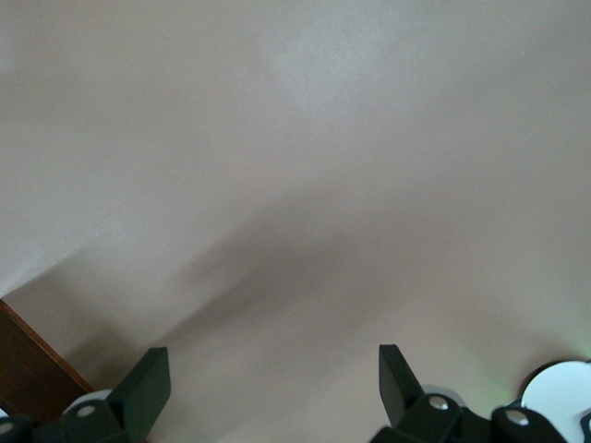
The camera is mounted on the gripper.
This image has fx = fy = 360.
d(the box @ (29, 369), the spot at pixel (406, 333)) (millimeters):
562
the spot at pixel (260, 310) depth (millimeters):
553
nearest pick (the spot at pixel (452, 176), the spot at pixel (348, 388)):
spot at pixel (452, 176)
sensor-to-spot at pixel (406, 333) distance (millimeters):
568
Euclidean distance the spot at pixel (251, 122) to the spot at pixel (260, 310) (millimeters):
281
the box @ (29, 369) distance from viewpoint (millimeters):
506
